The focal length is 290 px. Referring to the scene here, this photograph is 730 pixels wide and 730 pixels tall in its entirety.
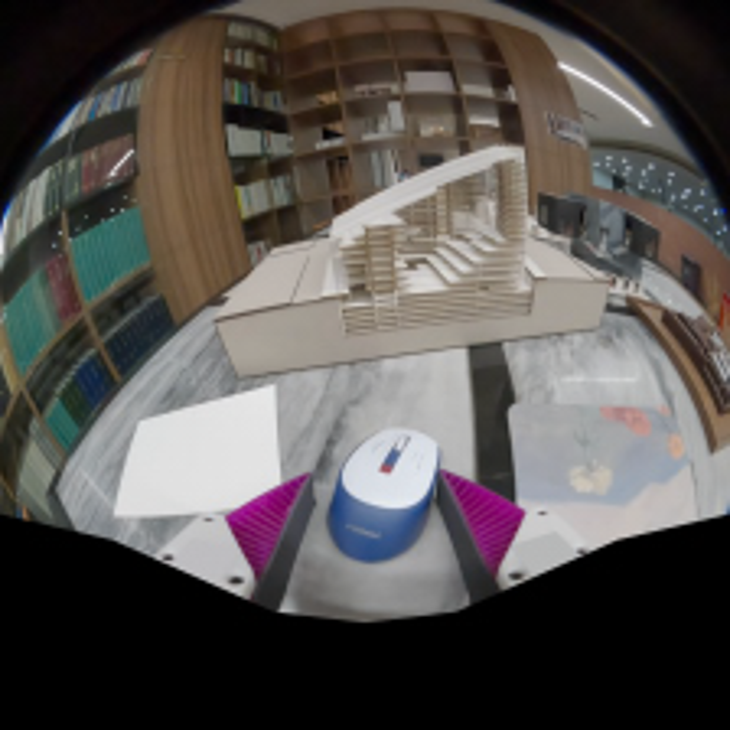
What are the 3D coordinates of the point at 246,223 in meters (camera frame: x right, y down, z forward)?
(-1.002, -1.185, 2.031)

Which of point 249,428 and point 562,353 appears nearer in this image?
point 249,428

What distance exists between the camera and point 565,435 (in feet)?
0.685

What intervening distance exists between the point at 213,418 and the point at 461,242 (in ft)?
1.225

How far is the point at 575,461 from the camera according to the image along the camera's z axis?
0.184m

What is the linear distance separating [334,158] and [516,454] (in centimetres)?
386.8

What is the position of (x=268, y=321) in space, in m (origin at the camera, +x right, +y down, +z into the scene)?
(-0.106, -0.048, 0.300)

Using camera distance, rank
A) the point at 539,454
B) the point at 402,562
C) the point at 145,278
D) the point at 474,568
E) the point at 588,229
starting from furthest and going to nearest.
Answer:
the point at 145,278, the point at 588,229, the point at 539,454, the point at 402,562, the point at 474,568

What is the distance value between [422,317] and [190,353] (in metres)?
0.377

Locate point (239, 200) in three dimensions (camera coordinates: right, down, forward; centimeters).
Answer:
(-87.1, -113.4, 158.9)

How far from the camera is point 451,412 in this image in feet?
0.849

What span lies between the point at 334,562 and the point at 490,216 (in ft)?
1.366

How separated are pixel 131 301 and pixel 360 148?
2.401m

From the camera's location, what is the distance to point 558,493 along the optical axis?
166 millimetres

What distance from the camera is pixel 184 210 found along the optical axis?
1.123 metres

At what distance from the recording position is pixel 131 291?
111.8 cm

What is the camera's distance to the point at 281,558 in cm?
8.7

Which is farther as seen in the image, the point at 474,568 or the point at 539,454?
the point at 539,454

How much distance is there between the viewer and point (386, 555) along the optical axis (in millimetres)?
143

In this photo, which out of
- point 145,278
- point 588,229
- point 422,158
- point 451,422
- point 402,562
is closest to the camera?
point 402,562

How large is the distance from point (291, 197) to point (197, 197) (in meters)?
1.245

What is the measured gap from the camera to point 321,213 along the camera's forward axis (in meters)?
2.905

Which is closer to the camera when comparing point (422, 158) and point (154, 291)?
point (154, 291)
